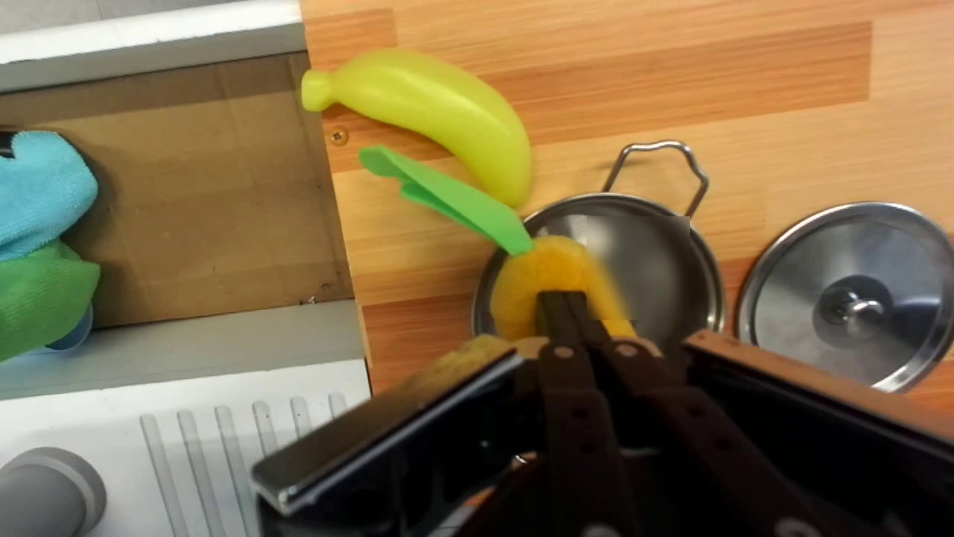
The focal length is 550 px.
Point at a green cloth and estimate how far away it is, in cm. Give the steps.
Position in the image: (48, 280)
Edge pixels: (26, 256), (59, 338)
Span in the image = sqrt((59 - 26)**2 + (338 - 256)**2) = 88 px
Actual span ~ 4.7 cm
Distance from the camera = focal length * actual span / span in the image = 550 * 4.7 / 88 = 29.4 cm
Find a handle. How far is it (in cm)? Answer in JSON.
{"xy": [637, 148], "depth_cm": 23.5}
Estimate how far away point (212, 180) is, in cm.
33.3
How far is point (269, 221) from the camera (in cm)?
34.7
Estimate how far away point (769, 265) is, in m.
0.245
